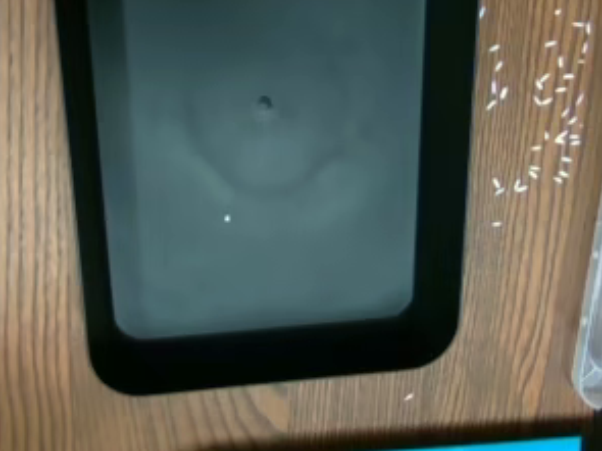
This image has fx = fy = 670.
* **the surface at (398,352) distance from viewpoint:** 38.5 cm
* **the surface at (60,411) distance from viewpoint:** 35.9 cm
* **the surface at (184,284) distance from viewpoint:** 35.1 cm
